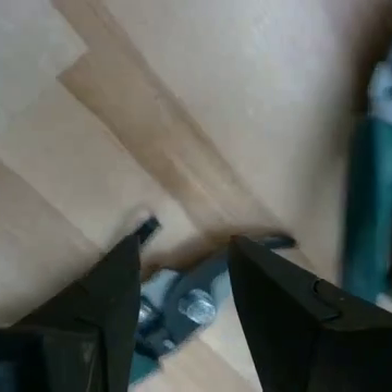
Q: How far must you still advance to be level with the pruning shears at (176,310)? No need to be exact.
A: Approximately 2 cm.
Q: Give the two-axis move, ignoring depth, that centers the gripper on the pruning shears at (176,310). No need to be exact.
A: Left by 0 cm, down by 4 cm.
